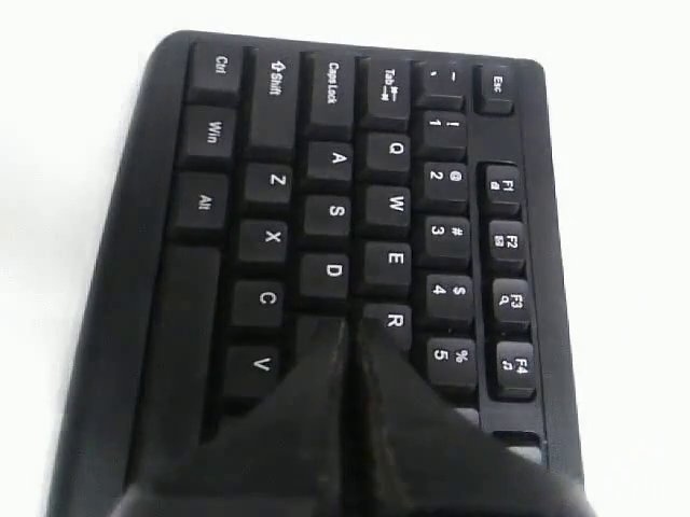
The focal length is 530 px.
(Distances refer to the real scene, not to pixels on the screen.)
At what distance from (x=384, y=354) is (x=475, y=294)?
0.248 feet

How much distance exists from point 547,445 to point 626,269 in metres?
0.077

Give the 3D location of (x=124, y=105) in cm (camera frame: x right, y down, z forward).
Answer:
(-7.7, -4.6, 18.9)

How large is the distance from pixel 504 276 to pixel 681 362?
7.7cm

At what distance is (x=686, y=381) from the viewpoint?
0.607 feet

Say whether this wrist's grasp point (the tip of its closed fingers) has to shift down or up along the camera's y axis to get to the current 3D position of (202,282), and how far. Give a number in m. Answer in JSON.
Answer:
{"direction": "up", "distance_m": 0.020}

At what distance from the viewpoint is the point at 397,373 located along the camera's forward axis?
9.0cm

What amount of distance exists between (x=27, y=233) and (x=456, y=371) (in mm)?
140

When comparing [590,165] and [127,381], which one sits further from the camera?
[590,165]

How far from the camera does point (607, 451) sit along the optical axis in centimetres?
17.3

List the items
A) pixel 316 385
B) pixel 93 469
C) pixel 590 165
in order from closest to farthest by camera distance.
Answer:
pixel 316 385 → pixel 93 469 → pixel 590 165

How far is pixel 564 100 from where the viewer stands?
0.212 m

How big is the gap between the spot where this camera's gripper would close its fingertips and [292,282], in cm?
4.7

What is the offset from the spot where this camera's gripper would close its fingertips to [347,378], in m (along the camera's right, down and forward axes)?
(-0.001, -0.007, -0.022)

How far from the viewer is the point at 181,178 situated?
16.5 cm

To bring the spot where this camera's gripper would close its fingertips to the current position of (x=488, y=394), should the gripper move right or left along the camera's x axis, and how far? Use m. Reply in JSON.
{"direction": "right", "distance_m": 0.041}

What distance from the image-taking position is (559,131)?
0.208m

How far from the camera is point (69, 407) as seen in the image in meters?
0.150

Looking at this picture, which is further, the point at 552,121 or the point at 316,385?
the point at 552,121

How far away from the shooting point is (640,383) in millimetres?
182

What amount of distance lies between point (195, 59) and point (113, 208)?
5.7 centimetres

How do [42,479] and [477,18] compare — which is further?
[477,18]

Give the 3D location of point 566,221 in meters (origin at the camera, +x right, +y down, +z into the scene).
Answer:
(0.082, -0.006, 0.196)

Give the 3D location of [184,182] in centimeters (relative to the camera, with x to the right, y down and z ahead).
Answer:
(-4.9, -1.7, 16.5)

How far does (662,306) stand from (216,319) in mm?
155

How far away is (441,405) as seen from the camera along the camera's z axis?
7.9cm

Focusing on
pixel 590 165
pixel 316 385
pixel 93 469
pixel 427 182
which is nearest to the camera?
pixel 316 385
